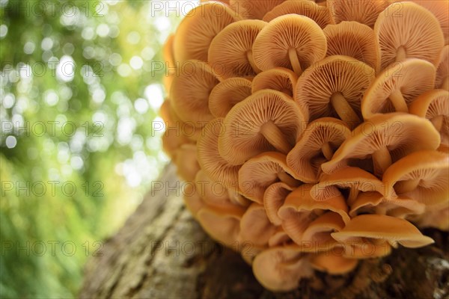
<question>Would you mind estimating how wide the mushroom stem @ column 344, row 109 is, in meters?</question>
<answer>0.006m</answer>
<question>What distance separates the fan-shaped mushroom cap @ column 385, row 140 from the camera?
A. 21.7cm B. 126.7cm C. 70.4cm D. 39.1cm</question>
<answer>A</answer>
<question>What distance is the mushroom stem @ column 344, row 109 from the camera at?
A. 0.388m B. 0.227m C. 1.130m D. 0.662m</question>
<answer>B</answer>
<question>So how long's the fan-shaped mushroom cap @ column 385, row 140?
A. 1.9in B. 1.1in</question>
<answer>A</answer>
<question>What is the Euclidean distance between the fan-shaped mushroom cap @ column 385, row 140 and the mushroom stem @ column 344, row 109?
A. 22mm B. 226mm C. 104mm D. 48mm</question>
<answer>A</answer>
